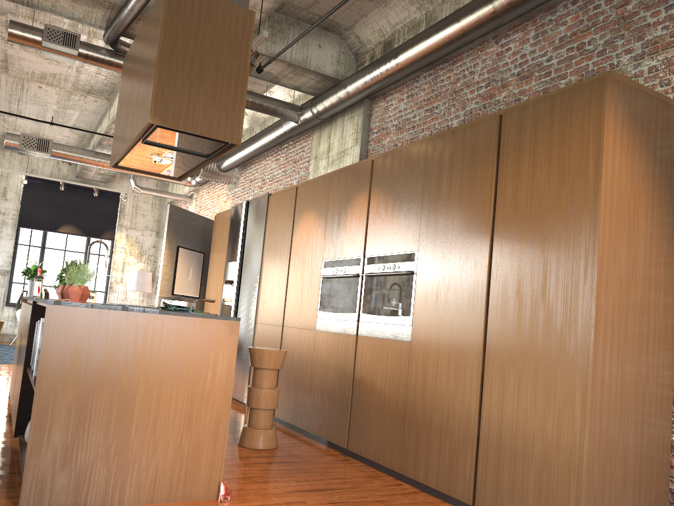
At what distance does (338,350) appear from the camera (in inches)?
240

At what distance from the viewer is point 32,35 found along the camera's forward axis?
693 centimetres

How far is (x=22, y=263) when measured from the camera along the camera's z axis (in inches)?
619

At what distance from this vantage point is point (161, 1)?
408cm

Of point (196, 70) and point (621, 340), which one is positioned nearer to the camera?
point (621, 340)

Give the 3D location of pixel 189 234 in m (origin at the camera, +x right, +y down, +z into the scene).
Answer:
(-2.77, -0.70, 10.99)

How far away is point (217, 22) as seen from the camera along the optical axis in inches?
165

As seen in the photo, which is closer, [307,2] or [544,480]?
[544,480]

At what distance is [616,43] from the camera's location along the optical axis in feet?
15.5

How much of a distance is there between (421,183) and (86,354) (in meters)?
3.09

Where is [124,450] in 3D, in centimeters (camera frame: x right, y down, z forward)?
(-136, 114, 374)

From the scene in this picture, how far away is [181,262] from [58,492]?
24.5 feet

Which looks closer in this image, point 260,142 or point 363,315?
point 363,315

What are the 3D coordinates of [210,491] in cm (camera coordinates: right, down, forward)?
(-87, 151, 401)

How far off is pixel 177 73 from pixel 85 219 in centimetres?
1377

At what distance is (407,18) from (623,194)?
439 centimetres

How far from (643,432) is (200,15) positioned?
4.11 m

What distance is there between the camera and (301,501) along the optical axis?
13.7 ft

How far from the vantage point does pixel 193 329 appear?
3.98 meters

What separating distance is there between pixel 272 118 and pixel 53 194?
27.8 feet

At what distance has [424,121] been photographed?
684 cm

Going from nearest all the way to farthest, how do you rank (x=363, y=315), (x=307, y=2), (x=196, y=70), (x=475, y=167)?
1. (x=196, y=70)
2. (x=475, y=167)
3. (x=363, y=315)
4. (x=307, y=2)

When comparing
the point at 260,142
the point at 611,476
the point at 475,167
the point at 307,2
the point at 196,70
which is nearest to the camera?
the point at 611,476
